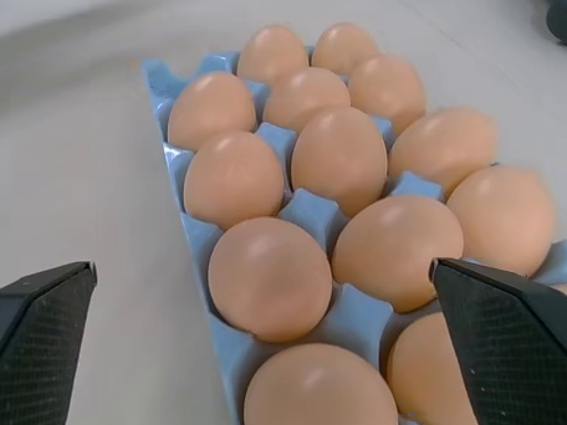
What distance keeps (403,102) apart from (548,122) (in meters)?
0.132

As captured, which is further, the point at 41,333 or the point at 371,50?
the point at 371,50

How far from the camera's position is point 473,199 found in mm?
193

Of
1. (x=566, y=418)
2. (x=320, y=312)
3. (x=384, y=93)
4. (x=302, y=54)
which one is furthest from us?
(x=302, y=54)

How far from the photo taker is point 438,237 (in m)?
0.169

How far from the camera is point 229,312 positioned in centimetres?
15.5

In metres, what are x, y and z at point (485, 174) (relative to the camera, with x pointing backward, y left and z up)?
(-0.198, -0.078, 0.015)

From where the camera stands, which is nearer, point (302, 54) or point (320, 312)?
point (320, 312)

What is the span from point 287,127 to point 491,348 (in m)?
0.161

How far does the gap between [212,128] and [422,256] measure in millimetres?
107

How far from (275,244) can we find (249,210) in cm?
3.1

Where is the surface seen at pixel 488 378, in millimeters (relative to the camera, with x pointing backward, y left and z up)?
(-84, -34, -28)

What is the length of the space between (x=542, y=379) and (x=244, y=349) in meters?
0.095

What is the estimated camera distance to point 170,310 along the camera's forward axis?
0.638ft

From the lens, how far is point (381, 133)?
0.232 metres

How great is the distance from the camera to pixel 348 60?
0.278 meters

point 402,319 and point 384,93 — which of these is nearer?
point 402,319

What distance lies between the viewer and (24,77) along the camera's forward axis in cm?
31.2

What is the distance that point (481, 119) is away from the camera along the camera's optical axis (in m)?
0.221

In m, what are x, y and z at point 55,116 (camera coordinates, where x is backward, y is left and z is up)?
(-0.284, 0.135, 0.057)

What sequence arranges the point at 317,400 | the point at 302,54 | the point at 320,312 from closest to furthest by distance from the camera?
the point at 317,400 < the point at 320,312 < the point at 302,54

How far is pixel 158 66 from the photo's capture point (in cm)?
27.0
